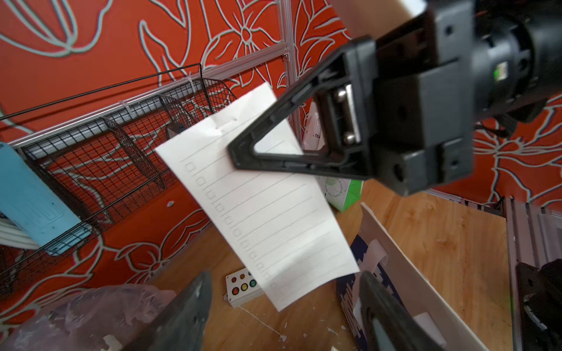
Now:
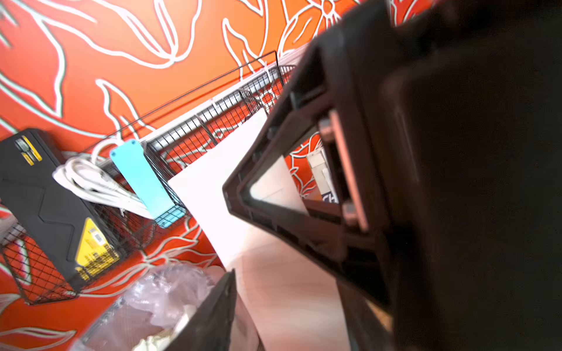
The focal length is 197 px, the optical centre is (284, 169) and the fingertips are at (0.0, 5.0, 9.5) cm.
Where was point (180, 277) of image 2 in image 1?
[99, 302]
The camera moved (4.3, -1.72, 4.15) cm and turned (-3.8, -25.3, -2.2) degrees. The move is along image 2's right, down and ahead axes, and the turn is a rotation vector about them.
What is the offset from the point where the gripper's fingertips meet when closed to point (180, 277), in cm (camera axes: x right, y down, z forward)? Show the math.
Match in image 1: (99, 302)
Lens distortion: small
Corrected for the turn = (99, 302) rotated by (3.8, 25.3, 2.2) degrees = (220, 252)
Disparity in x = 220 - 180 = 40 px
Pixels from centre = 220 - 284 = -64 px
Depth = (focal length · move right - pixels from centre · move ahead) / disparity = (197 · 4.3 - (-64) · 4.15) / 40 = (847.1 - (-265.6)) / 40 = 1112.7 / 40 = 27.8 cm
Right of the camera ≈ -14.7 cm
Down from the camera ≈ 14.2 cm
Offset = (right, down, depth) - fingertips = (-14.7, 14.2, 27.8) - (0.0, 5.0, 9.5) = (-14.7, 9.2, 18.3) cm
Would closing now pinch that exact spot? no
